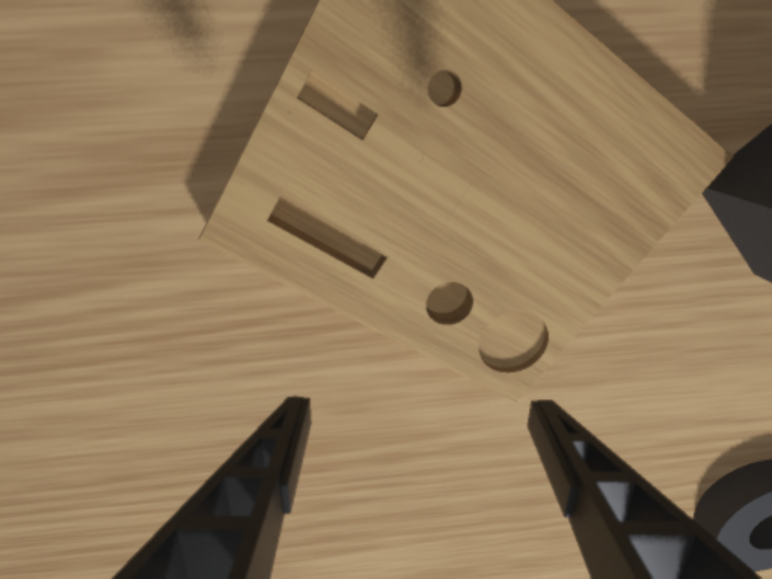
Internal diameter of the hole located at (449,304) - 2 centimeters
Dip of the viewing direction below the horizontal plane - 65 deg
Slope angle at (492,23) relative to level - 0 deg
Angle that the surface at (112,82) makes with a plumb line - 90 deg
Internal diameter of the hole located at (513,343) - 3 centimeters
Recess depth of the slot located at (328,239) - 1 centimeter
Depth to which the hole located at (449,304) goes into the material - 1 centimeter
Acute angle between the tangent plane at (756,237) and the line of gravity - 0 deg
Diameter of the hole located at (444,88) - 1 centimeter
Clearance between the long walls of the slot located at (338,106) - 1 centimeter
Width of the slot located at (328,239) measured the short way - 1 centimeter
